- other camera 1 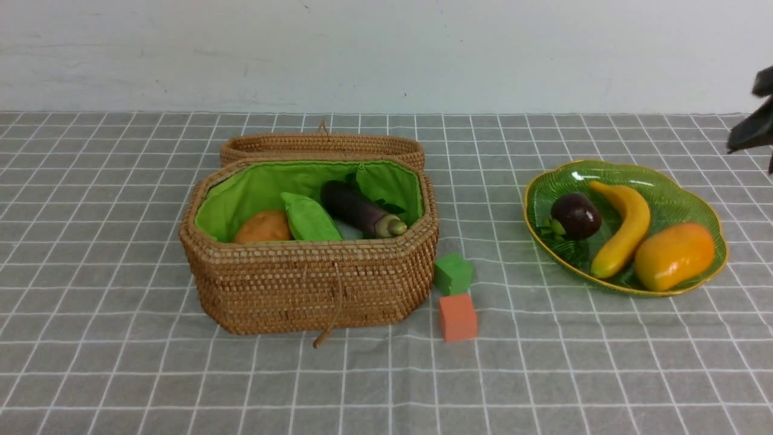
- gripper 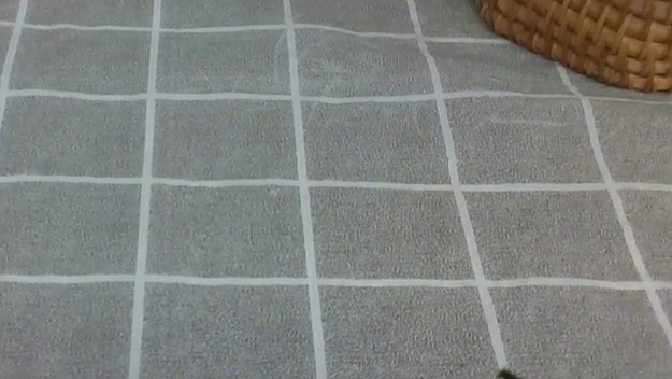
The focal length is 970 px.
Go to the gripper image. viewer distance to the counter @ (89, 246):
267 millimeters.
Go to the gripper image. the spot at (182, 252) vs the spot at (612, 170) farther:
The spot at (612, 170).
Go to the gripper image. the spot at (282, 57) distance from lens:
341 millimeters.
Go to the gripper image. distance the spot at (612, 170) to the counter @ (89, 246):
165 millimeters.
